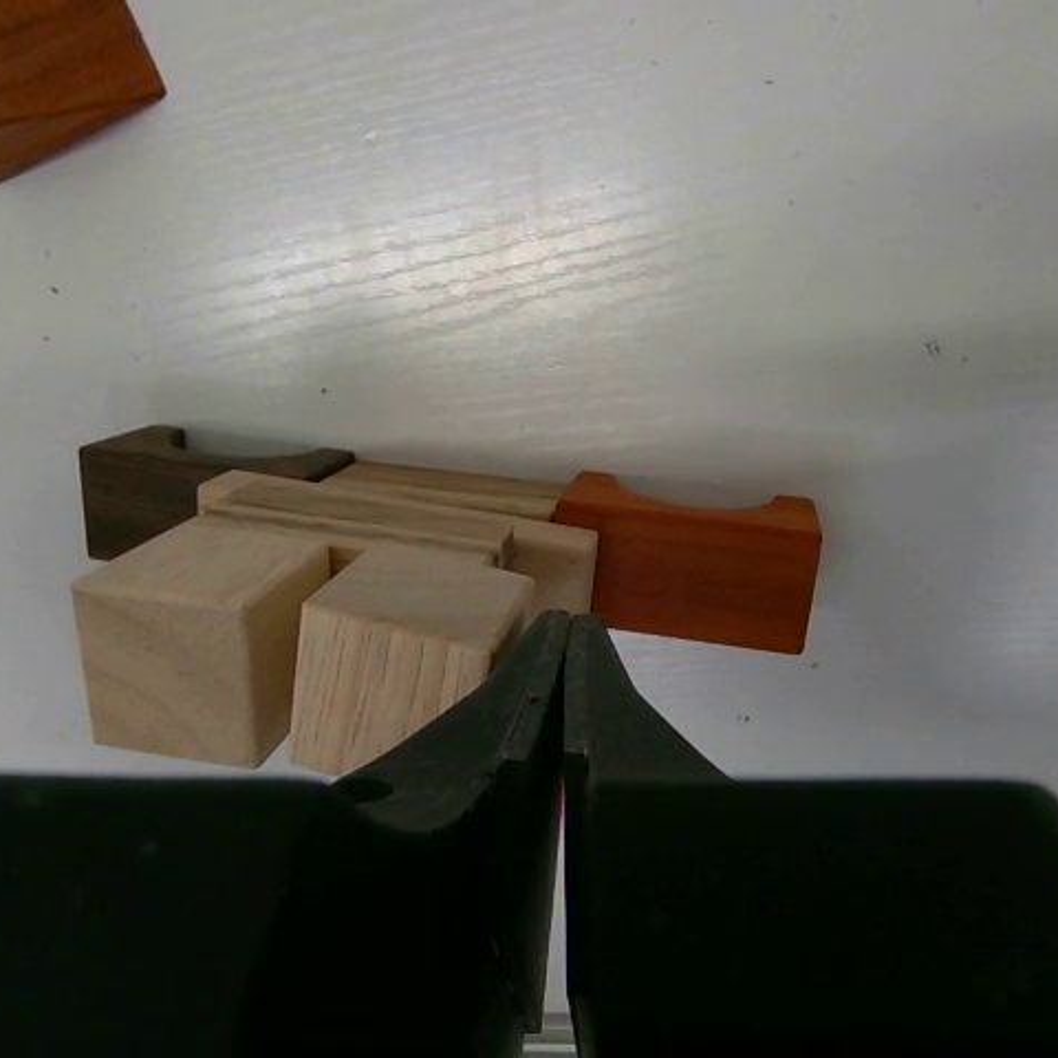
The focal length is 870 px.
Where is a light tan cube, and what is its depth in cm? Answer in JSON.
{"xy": [190, 622], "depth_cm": 13.0}
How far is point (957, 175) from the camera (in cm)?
18.9
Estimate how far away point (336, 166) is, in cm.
20.9
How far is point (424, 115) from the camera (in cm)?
20.2
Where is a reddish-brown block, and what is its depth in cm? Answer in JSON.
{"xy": [684, 571], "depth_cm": 19.4}
